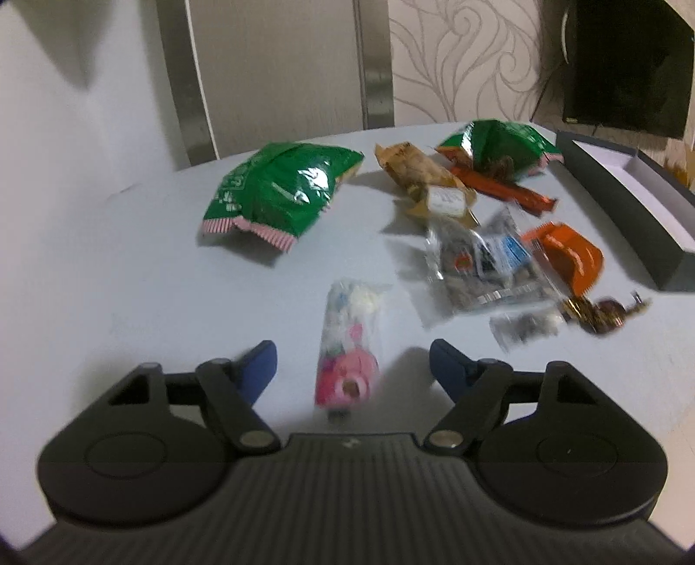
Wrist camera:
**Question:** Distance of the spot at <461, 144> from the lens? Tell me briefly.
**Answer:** About 0.313m from the camera.

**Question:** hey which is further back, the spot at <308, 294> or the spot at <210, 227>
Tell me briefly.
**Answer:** The spot at <210, 227> sits farther back.

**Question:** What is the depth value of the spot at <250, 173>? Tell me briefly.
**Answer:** Roughly 0.235m.

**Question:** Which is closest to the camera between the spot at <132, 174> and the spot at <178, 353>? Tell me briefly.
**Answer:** The spot at <178, 353>, by the look of it.

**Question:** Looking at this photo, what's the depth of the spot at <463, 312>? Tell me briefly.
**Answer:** 0.184m.

